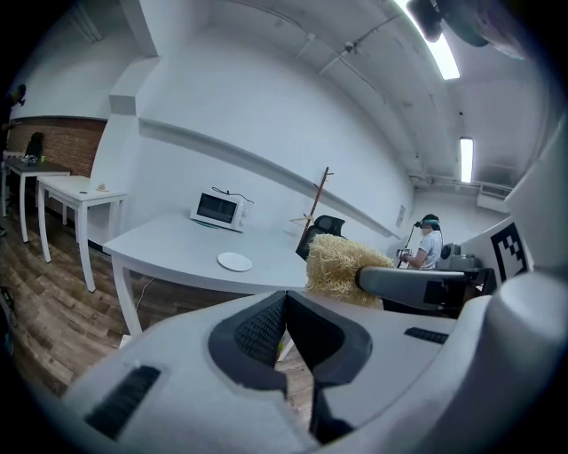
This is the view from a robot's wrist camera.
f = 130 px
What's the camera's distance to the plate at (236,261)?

I'd estimate 0.57 m.

